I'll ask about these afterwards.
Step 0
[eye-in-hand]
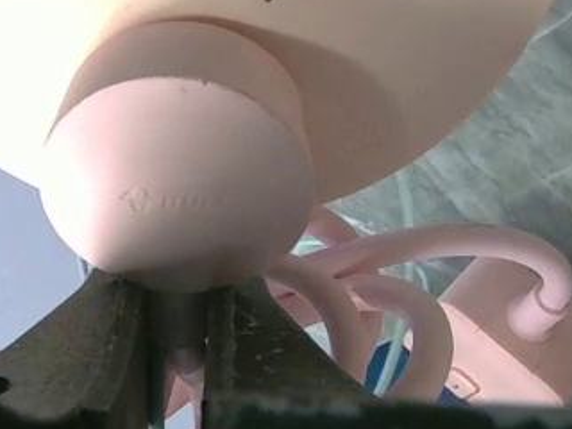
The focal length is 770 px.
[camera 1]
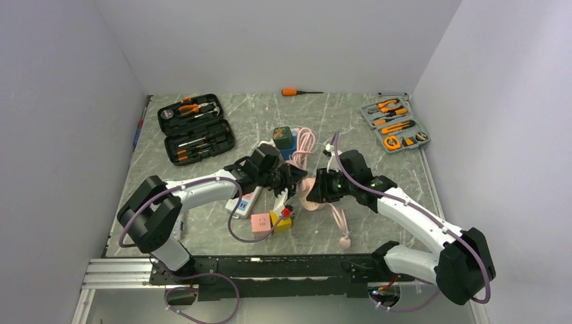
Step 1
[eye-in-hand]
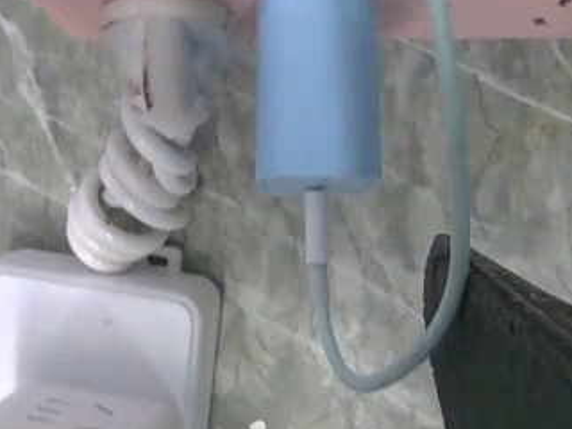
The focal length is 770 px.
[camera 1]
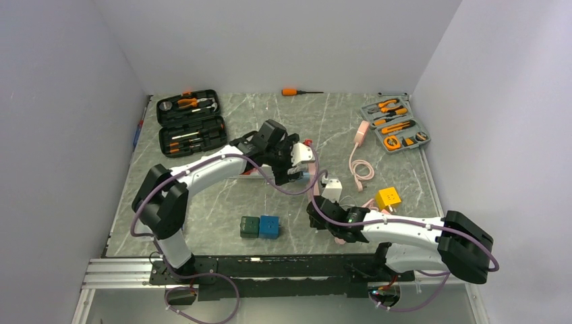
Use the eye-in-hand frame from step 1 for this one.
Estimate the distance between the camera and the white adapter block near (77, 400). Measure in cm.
23.3
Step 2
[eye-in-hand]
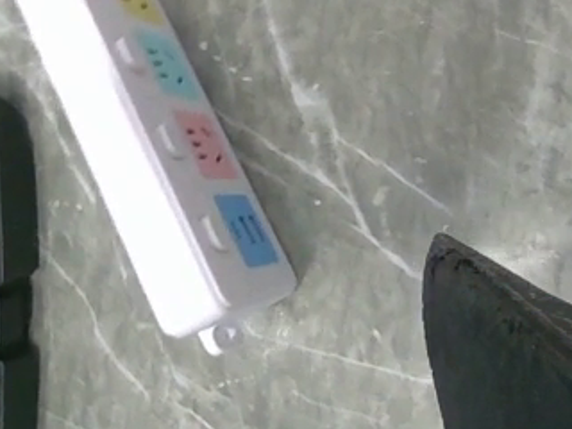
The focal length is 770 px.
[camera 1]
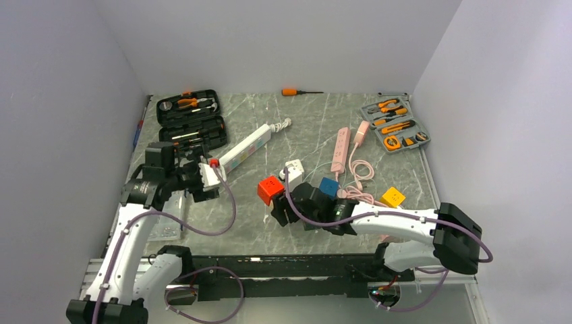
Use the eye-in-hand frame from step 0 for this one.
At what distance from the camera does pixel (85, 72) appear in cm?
10.3
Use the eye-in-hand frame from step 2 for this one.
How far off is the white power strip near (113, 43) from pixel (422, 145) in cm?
13.6
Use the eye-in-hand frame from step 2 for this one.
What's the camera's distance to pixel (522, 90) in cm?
31.2
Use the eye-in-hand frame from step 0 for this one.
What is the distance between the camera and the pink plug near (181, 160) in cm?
9.9
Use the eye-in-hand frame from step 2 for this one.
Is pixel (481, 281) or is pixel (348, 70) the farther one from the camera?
pixel (348, 70)
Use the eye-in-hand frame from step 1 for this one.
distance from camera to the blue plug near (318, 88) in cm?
16.1
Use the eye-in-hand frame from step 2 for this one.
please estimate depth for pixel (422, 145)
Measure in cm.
33.0
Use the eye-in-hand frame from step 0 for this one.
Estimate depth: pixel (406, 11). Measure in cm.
10.6
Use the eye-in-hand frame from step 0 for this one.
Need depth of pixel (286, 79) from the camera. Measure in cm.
10.8
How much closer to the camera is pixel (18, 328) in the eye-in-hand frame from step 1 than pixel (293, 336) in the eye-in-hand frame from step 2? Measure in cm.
11.4
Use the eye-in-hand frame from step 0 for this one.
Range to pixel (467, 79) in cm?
11.4
